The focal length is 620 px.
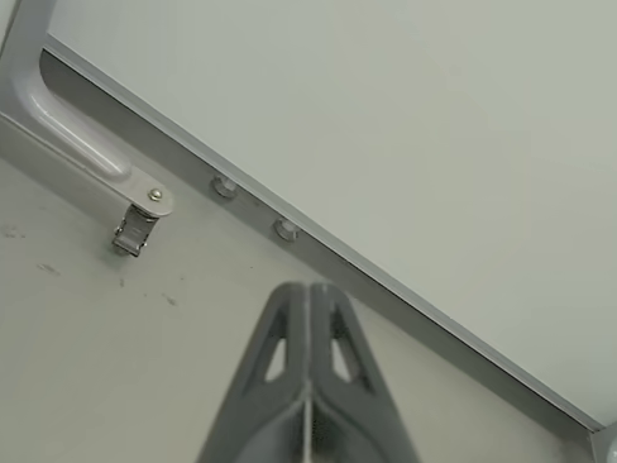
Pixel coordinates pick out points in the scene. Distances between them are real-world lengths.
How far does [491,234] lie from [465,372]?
27.6cm

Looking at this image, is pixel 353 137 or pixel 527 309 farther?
pixel 527 309

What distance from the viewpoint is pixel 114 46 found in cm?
67.6

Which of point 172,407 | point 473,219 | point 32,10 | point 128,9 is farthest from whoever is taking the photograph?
point 473,219

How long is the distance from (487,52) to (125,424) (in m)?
0.492

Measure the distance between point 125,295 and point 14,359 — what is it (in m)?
0.138

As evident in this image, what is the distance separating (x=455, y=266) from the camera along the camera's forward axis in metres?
0.774

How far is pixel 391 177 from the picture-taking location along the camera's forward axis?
2.351ft

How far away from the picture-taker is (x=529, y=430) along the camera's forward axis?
3.028 ft

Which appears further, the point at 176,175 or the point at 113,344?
the point at 176,175

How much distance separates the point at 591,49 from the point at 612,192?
16.7 cm

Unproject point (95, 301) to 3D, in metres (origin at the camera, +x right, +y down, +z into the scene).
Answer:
(-0.212, 0.070, 0.607)

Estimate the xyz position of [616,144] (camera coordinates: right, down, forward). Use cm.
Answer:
(31.7, -8.9, 64.8)

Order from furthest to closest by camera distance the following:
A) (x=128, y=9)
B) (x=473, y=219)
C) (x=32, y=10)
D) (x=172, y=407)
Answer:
(x=473, y=219)
(x=128, y=9)
(x=172, y=407)
(x=32, y=10)

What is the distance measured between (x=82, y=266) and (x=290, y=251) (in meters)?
0.302

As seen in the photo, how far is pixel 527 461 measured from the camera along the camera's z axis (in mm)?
874

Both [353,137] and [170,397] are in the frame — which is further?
[353,137]

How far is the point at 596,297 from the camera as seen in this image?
76.6cm

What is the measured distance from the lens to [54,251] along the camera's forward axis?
2.018 ft

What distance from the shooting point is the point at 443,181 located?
707 millimetres

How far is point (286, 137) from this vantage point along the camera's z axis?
2.318ft

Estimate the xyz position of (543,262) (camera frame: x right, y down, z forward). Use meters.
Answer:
(0.283, 0.037, 0.750)

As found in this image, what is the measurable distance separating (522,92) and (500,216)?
0.495 ft
